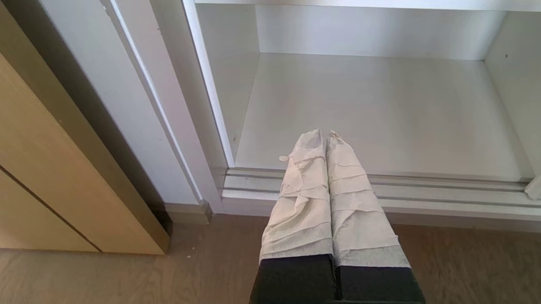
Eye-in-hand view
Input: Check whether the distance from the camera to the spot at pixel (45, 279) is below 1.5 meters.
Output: yes
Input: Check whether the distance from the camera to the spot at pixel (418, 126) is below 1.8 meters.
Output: yes
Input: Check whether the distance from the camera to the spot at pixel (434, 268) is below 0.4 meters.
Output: no
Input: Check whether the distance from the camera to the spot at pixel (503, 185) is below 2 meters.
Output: yes
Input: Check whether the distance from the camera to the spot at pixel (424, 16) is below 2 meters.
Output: yes
